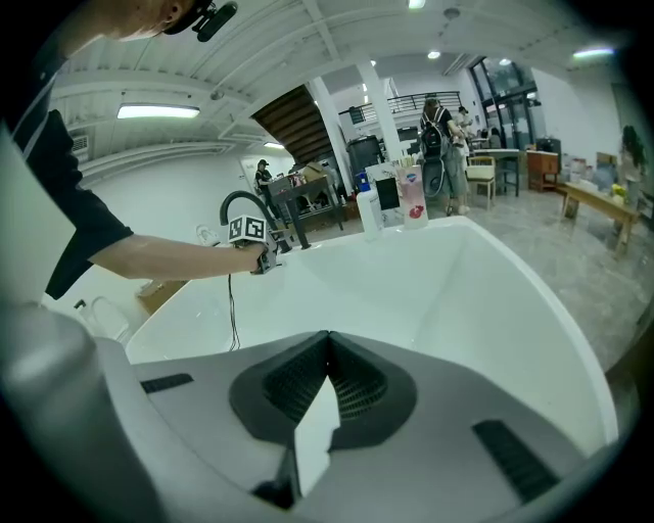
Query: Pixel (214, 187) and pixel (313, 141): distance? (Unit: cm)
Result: It's about 265.7 cm.
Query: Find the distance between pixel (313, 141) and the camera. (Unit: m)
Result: I'd estimate 3.387 m.
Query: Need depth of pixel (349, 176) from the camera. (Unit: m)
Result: It's about 2.638 m away.
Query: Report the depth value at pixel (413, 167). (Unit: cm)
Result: Close to 35.2 cm.
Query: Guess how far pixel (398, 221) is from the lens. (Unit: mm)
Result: It's about 2016 mm away.
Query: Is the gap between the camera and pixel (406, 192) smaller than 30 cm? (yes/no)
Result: No.
